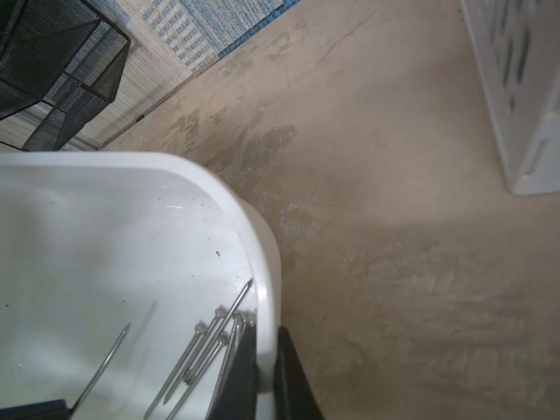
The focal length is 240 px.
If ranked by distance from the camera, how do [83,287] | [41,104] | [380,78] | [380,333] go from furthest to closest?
[41,104] → [380,78] → [83,287] → [380,333]

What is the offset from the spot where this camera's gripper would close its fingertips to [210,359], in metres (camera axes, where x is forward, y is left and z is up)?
(0.033, 0.033, -0.028)

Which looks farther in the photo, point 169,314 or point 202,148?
point 202,148

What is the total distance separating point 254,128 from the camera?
0.244 metres

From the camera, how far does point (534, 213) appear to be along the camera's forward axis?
109 millimetres

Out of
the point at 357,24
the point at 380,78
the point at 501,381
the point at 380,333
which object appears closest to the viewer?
the point at 501,381

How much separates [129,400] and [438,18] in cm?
30.5

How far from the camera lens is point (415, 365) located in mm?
111

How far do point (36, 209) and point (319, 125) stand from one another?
20.3 centimetres

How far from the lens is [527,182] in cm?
10.3

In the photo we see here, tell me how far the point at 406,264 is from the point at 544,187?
6.0 cm

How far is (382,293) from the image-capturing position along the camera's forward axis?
5.06 inches

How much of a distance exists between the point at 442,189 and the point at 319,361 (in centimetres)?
10.9

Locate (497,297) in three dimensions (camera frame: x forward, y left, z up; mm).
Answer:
(106, -91, -34)

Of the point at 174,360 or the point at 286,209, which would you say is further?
the point at 286,209

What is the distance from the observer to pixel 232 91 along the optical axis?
298mm

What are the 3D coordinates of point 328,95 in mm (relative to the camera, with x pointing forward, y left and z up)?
(202, -40, 90)

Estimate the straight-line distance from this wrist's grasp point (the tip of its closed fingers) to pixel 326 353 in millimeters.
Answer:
54

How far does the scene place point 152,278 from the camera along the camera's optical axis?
140 mm

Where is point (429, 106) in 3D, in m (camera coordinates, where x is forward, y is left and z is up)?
(0.151, -0.091, 0.059)

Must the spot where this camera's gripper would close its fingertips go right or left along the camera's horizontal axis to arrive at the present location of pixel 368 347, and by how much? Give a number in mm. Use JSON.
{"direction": "right", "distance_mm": 50}

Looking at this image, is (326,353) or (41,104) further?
(41,104)

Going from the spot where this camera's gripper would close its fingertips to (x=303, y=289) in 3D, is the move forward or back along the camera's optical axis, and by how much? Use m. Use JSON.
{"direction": "forward", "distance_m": 0.058}

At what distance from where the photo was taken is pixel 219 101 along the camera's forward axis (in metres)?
0.308

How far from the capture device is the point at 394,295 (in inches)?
4.94

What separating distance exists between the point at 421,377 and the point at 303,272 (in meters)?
0.074

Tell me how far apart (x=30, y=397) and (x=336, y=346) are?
185 millimetres
